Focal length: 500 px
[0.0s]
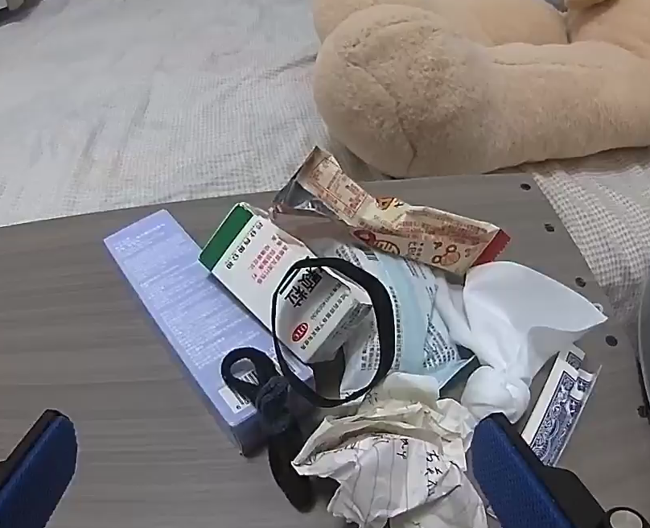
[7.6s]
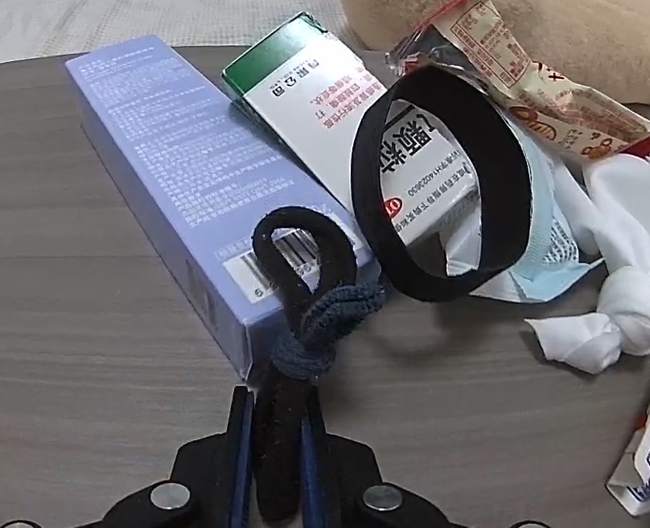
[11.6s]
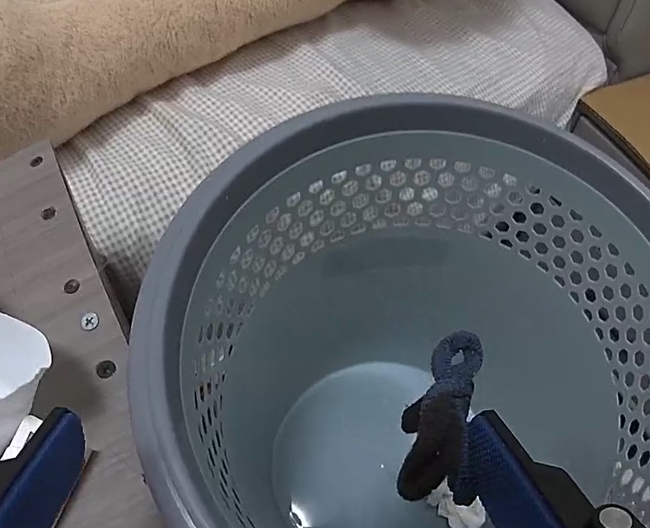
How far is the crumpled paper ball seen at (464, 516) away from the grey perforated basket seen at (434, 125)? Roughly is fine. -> Roughly 28cm.
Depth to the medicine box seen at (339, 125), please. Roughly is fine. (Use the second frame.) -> Roughly 14cm.
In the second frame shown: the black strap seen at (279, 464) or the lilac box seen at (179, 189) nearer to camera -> The black strap.
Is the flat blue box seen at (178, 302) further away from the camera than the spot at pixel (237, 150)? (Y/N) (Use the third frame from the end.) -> N.
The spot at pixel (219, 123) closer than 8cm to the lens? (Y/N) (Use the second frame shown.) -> N.
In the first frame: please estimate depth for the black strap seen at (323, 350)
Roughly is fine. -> Roughly 21cm.
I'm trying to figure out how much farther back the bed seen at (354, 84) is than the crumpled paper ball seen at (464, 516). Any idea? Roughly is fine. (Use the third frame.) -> Roughly 14cm.
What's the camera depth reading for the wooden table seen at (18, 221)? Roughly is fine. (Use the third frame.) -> Roughly 22cm.
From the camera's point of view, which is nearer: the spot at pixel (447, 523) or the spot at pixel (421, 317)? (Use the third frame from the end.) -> The spot at pixel (447, 523).
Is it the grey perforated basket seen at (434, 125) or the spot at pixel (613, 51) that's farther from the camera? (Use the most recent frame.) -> The spot at pixel (613, 51).
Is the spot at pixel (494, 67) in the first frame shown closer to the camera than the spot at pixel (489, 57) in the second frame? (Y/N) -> N.
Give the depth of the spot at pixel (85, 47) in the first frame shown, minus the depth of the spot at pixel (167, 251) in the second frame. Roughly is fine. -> 74cm.
